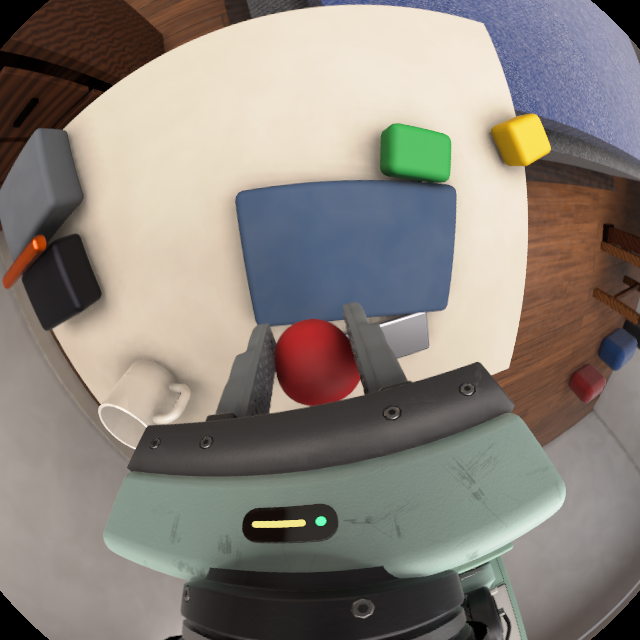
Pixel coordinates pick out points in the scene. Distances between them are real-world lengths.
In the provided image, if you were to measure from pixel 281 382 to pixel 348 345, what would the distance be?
41 mm

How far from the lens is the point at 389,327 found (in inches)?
10.27

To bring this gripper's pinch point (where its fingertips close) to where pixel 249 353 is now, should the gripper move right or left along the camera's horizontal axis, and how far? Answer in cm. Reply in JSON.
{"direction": "left", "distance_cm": 2.8}

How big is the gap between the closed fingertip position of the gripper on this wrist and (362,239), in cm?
9.9

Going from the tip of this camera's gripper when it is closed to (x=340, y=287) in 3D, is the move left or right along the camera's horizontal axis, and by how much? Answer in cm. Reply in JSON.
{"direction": "right", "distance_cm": 2.5}

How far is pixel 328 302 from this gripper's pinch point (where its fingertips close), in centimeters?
8.2

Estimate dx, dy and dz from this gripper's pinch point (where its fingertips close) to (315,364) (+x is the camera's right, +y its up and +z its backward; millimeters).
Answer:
(4, -17, 28)

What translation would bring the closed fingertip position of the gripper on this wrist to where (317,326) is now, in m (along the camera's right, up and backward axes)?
(0.005, 0.001, 0.018)

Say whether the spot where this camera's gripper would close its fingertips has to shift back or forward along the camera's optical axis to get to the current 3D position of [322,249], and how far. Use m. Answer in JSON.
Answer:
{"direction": "forward", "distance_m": 0.055}

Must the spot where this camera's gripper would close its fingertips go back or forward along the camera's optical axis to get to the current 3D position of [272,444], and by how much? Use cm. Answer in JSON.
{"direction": "back", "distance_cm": 9.6}

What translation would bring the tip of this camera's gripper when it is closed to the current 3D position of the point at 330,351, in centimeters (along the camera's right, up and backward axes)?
(1.2, -1.1, 2.5)

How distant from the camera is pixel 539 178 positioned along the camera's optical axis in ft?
2.128

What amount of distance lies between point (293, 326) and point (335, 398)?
0.045 meters

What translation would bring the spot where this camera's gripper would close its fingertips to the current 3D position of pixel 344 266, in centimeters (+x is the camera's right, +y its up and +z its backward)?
(2.8, 5.1, -6.3)

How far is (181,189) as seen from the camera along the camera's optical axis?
7.49 inches

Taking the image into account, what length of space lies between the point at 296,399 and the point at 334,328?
0.044m

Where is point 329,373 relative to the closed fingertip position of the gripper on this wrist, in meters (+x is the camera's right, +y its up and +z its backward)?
(0.011, -0.022, 0.028)

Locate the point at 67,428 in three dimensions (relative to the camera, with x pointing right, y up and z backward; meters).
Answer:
(-1.814, -0.779, -1.036)

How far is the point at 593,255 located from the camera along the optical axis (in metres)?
1.030

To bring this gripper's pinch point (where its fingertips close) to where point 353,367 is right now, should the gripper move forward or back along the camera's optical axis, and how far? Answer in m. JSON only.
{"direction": "back", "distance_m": 0.021}
